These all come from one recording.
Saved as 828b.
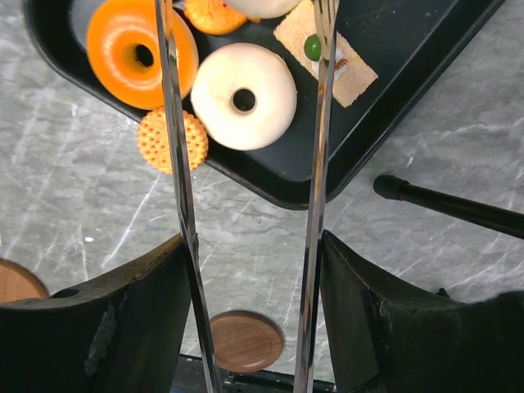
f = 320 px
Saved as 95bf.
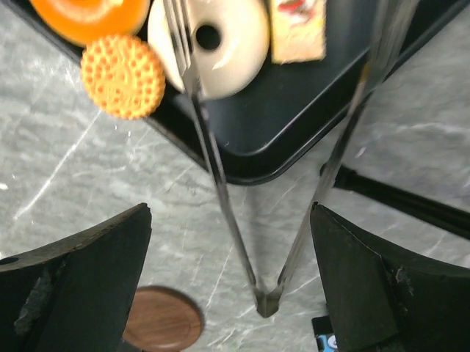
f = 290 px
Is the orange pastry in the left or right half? Left
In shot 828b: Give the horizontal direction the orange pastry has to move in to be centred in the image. Right
